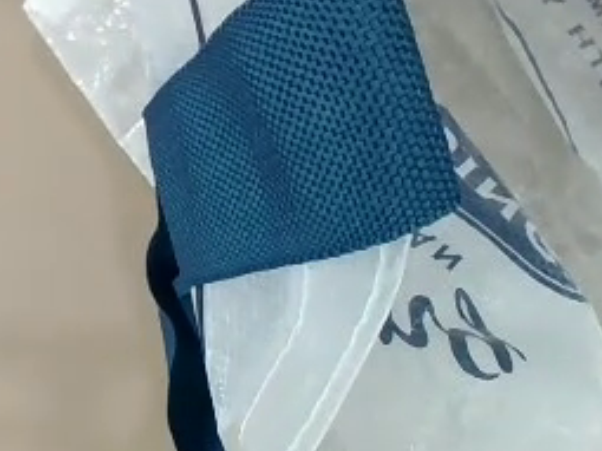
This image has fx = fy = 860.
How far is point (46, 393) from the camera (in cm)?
33.5
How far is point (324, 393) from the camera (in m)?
0.125
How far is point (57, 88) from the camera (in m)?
0.335
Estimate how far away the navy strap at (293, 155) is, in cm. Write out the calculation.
True size ≈ 3.7 cm
Opposite edges: (246, 2), (325, 257)
Size in the image = √((325 - 246)² + (257 - 2)²) = 267 px
Distance from the camera = focal length · true size / size in the image = 860 · 3.7 / 267 = 11.9 cm
